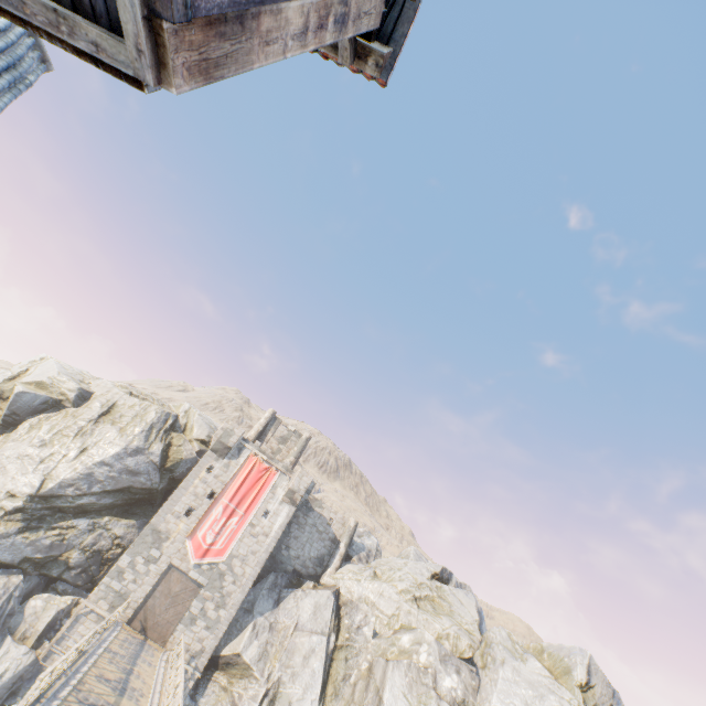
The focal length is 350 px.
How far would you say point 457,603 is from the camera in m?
30.9

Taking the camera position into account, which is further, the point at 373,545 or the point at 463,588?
the point at 463,588

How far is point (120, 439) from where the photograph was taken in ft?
93.0

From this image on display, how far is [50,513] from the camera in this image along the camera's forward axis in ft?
80.3

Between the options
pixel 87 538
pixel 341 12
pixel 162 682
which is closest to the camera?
pixel 341 12

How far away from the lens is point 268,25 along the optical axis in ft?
8.08

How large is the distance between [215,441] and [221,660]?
15.1m

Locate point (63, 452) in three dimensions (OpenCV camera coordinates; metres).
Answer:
(-21.69, 7.48, 26.44)

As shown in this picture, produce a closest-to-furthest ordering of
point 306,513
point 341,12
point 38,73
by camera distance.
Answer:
1. point 341,12
2. point 38,73
3. point 306,513

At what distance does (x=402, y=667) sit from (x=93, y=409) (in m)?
30.9

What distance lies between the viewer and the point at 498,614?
7125 centimetres

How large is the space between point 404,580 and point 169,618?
1852 cm

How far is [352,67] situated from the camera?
13.8 ft

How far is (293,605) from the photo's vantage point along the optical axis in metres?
28.4

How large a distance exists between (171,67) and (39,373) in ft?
132

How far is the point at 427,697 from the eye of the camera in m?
21.8

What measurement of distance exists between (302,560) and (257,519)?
21.4 feet

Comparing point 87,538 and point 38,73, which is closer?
point 38,73

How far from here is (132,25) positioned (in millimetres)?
1861

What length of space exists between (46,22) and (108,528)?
3262 centimetres

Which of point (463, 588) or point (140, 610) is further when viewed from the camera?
point (463, 588)

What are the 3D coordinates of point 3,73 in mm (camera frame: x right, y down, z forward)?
(-5308, -4252, 5367)

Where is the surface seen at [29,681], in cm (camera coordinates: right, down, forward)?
(-1886, 1912, 2056)
